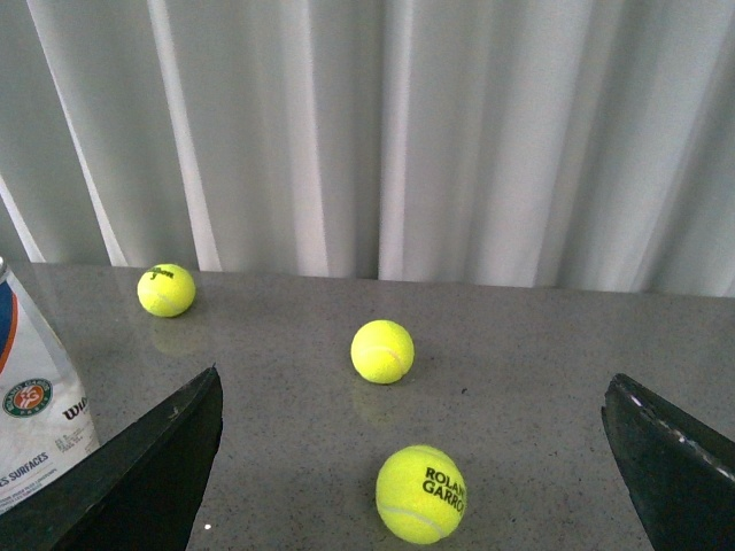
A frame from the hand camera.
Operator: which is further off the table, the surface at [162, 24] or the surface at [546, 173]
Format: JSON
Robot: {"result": "surface at [162, 24]"}
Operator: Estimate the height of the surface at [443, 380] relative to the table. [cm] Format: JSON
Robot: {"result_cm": 0.0}
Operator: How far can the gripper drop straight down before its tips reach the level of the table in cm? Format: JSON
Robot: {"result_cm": 27.3}
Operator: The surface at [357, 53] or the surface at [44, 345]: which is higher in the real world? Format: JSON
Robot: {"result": "surface at [357, 53]"}
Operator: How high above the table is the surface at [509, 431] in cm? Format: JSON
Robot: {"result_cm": 0.0}
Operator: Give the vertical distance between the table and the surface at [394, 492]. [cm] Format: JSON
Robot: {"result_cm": 5.2}
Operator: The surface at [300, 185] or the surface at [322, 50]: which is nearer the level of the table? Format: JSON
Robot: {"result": "surface at [300, 185]"}
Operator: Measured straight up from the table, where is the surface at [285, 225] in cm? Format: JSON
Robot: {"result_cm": 7.2}
